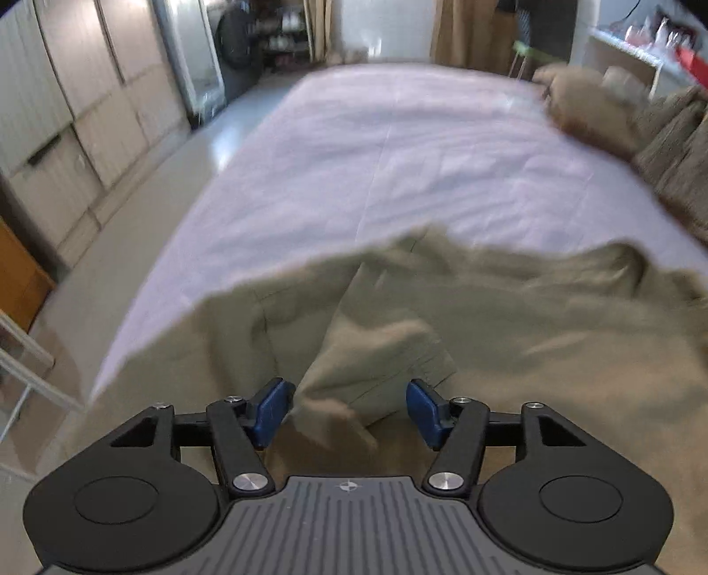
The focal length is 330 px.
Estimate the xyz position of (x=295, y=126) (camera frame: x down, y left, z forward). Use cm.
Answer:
(-21.9, 7.1, 36.4)

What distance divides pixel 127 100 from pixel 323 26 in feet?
5.933

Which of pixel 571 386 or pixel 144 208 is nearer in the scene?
pixel 571 386

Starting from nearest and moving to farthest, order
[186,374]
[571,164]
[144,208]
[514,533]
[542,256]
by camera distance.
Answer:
[514,533] → [186,374] → [542,256] → [571,164] → [144,208]

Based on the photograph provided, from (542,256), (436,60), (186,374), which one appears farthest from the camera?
(436,60)

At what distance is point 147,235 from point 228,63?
150.8cm

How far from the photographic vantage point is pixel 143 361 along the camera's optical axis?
0.153 m

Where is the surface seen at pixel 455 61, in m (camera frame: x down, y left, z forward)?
(-1.969, -0.825, 2.084)

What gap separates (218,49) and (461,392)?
2.421 metres

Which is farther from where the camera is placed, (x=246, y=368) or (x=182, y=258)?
(x=182, y=258)

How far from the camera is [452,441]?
0.256ft

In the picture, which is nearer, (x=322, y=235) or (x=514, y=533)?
(x=514, y=533)

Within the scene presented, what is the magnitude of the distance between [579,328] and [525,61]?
2164 mm

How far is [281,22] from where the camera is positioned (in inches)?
79.42

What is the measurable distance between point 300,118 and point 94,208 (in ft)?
4.427

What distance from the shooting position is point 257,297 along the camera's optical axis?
17.9cm

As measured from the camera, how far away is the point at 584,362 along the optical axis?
17.0cm

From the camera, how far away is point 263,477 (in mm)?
63

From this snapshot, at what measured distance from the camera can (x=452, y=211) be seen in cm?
25.4

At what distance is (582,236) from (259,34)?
9.510ft

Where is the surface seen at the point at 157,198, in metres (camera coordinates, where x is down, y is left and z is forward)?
(-0.490, 0.899, 1.288)

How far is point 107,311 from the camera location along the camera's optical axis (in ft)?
3.068

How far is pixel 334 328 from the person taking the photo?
16.9 centimetres
